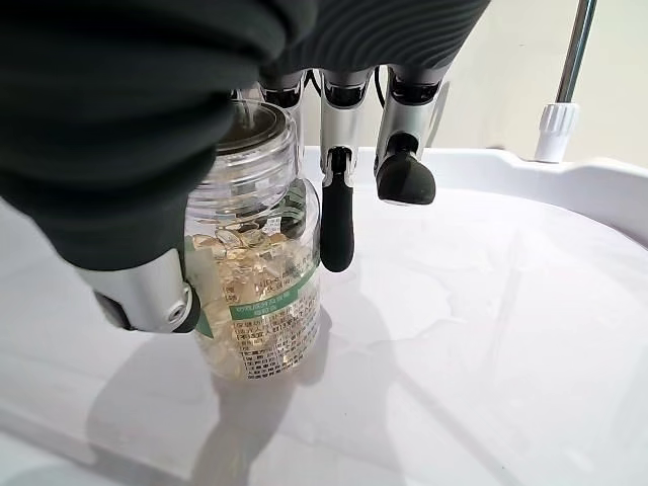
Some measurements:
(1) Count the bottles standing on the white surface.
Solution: There is one bottle on the white surface.
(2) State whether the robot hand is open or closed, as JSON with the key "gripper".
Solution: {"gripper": "closed"}
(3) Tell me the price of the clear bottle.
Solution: The photo doesn't show what the bottle costs, so I can't tell.
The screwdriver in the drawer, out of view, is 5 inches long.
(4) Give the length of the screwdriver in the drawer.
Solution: 5 inches
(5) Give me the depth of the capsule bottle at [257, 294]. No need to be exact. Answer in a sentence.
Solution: In this image, the depth of the capsule bottle at [257, 294] is roughly 10 centimetres.
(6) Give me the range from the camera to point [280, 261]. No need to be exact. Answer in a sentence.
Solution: Point [280, 261] has a depth from the camera of 10 centimetres.
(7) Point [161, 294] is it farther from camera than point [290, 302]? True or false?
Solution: False.
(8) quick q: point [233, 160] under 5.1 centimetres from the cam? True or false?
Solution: False.
